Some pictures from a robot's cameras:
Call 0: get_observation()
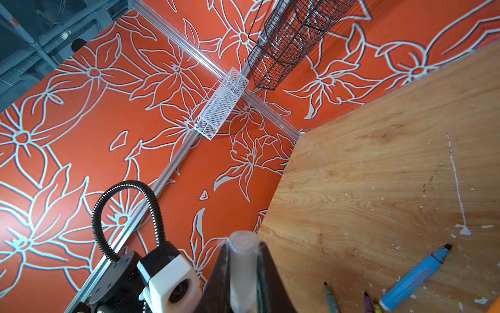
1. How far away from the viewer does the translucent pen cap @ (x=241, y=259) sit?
7.7 centimeters.
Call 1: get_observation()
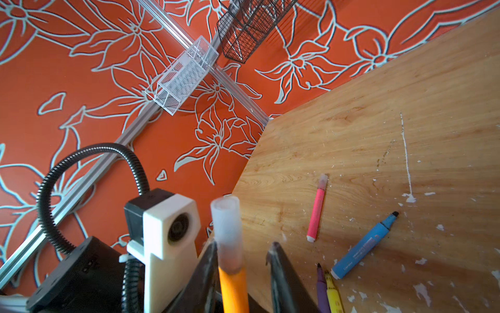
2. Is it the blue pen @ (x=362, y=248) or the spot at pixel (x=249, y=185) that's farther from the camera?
The spot at pixel (x=249, y=185).
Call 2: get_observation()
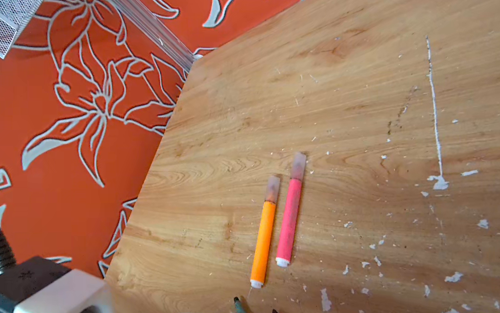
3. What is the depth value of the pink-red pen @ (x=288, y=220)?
36.5 centimeters.
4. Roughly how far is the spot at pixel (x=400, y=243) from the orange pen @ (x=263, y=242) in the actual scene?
14.1 centimeters.
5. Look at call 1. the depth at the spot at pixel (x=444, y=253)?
19.4 centimeters.
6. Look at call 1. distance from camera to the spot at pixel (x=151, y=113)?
63.8 centimeters.
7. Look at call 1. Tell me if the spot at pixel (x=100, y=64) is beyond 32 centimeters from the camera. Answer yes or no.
Yes.
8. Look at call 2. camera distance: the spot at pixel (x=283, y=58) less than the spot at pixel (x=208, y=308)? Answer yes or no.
No.
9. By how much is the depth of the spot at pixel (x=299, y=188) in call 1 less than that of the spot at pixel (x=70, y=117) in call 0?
17.7 centimeters.
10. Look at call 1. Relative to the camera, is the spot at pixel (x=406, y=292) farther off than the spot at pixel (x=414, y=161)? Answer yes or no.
No.
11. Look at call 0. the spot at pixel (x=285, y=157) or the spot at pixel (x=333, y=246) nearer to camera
The spot at pixel (x=333, y=246).
